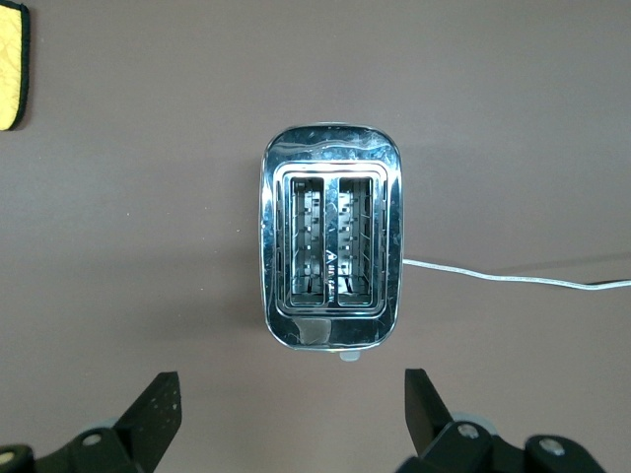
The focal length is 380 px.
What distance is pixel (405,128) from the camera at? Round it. Roughly 0.57 m.
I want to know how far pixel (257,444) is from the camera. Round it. 0.62 m from the camera.
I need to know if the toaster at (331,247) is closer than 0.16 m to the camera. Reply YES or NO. NO.
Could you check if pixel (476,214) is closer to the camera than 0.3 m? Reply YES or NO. NO.
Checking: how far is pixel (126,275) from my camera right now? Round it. The depth is 0.60 m.
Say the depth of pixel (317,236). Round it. That's 0.45 m.
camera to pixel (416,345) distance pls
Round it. About 0.60 m.
